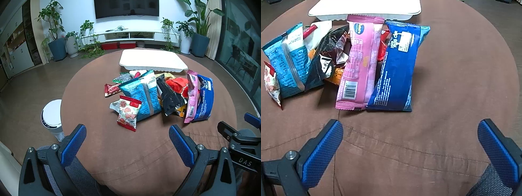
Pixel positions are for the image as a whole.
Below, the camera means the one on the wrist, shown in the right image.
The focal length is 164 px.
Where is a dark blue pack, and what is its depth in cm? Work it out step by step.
Pixel: (399, 69)
Endpoints: (389, 110), (408, 23)
Size in pixels = √((408 - 389)² + (110 - 23)²) = 89 px
Real size ≈ 10.6 cm
Distance from the camera = focal length × real size / size in pixels = 164 × 10.6 / 89 = 19.5 cm
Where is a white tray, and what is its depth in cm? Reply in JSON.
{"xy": [366, 1], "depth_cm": 37.0}
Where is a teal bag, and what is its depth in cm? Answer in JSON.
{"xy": [289, 58], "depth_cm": 17.9}
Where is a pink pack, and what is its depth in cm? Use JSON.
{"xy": [360, 64], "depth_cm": 17.5}
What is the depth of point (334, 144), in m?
0.089
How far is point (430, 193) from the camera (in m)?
0.133
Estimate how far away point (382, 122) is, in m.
0.188
